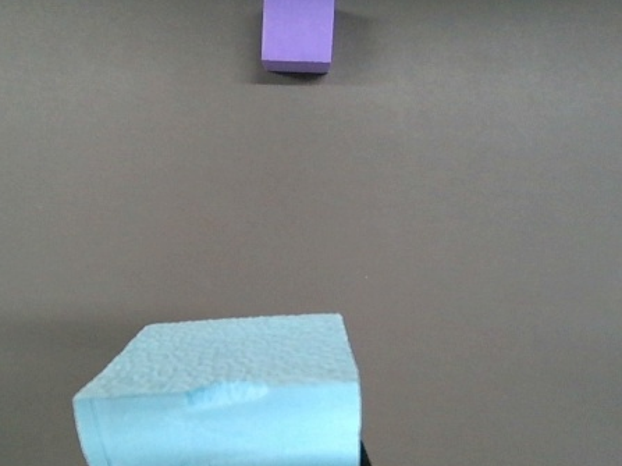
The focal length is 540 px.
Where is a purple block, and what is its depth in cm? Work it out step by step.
Location: (299, 15)
Edges: (263, 28), (332, 31)
Size in the image = sqrt((332 - 263)^2 + (31 - 28)^2) = 69 px
Real size ≈ 6.1 cm
Depth = focal length * real size / size in the image = 540 * 6.1 / 69 = 47.7 cm
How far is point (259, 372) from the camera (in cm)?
11.8
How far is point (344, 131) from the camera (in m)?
0.54
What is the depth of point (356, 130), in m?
0.54
